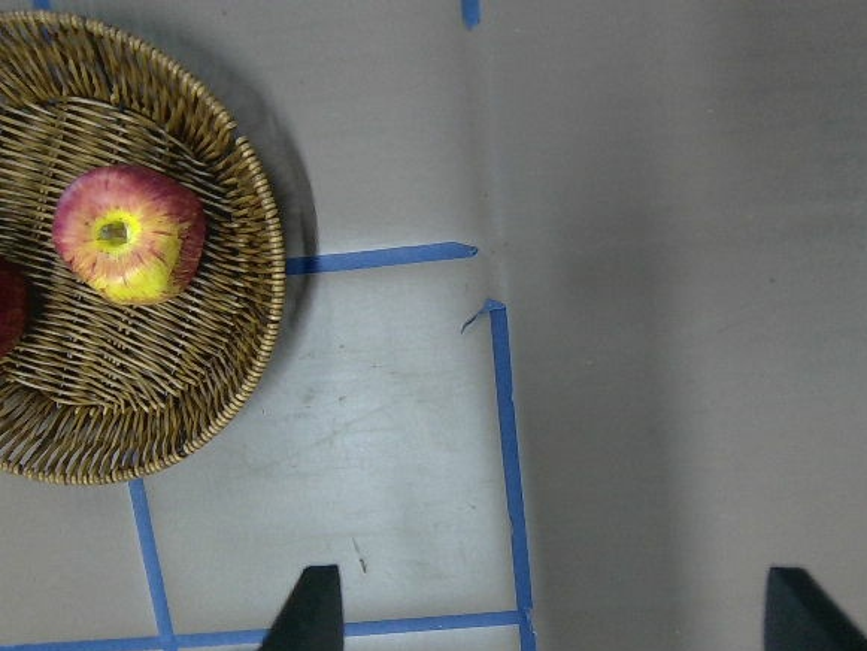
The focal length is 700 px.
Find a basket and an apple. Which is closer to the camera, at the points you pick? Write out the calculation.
Basket: at (114, 391), depth: about 41.8 cm
Apple: at (127, 224), depth: about 34.4 cm
Compare the depths: 34.4 < 41.8
Answer: apple
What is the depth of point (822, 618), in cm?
11.4
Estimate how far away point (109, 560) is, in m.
0.447
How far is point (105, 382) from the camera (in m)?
0.418
